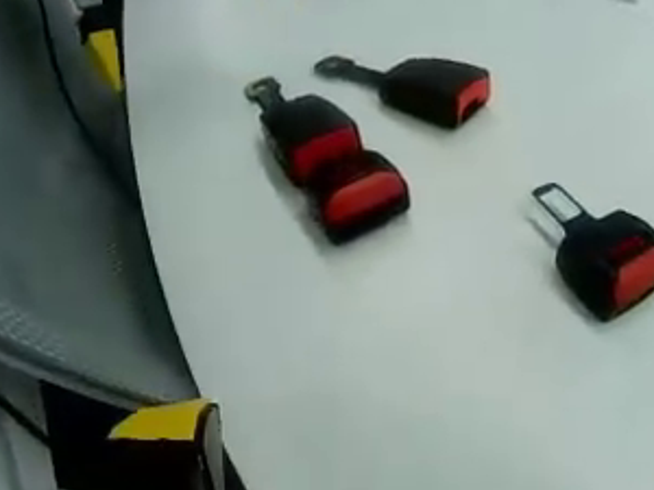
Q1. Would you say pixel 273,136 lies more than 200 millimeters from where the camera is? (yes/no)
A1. yes

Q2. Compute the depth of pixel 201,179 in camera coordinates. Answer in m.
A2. 0.335 meters

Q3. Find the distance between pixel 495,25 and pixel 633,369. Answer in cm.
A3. 43.3 centimeters

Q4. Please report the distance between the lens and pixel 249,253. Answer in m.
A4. 0.277 meters

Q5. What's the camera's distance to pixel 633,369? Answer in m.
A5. 0.184 meters

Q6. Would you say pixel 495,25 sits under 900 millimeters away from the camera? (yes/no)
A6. yes

